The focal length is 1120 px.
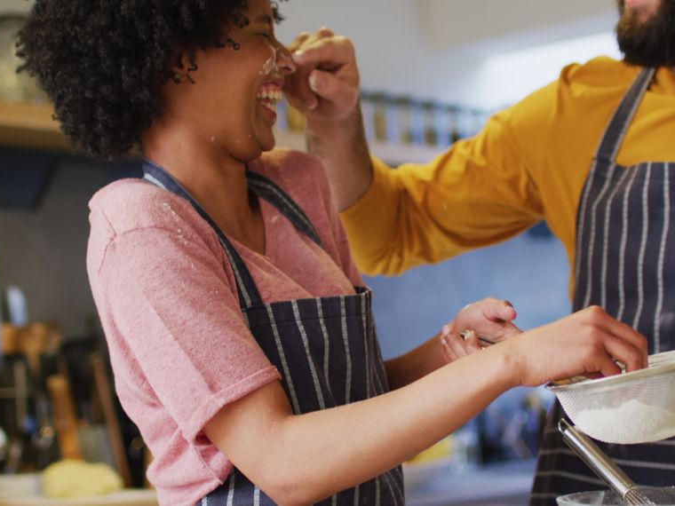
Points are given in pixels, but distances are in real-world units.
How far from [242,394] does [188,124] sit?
1.07ft

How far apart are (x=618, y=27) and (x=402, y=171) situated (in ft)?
1.32

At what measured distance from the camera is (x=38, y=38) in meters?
1.11

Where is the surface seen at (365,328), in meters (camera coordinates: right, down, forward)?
(0.03, 0.08, 1.18)

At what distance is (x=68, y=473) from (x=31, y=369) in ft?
1.42

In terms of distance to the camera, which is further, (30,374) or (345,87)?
(30,374)

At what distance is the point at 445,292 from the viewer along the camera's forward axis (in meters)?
3.81

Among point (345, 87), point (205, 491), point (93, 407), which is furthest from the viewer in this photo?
point (93, 407)

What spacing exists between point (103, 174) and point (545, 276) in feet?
5.71

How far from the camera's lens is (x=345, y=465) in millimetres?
932

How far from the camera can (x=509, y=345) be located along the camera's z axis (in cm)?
93

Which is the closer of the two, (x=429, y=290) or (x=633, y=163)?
(x=633, y=163)

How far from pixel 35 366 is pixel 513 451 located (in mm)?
1743

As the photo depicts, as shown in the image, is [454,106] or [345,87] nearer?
[345,87]

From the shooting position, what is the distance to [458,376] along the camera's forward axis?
3.05 ft

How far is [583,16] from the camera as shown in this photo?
329 centimetres

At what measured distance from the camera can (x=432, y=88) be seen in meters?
3.73

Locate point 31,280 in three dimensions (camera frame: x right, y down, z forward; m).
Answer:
(-0.78, 0.07, 2.86)

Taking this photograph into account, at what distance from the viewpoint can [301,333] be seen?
110cm

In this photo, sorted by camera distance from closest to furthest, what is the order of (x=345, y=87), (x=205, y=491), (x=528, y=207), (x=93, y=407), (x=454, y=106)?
(x=205, y=491), (x=345, y=87), (x=528, y=207), (x=93, y=407), (x=454, y=106)

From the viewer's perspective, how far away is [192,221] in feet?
3.41

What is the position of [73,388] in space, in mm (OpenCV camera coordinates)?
(-641, 329, 2733)

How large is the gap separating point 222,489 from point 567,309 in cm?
320
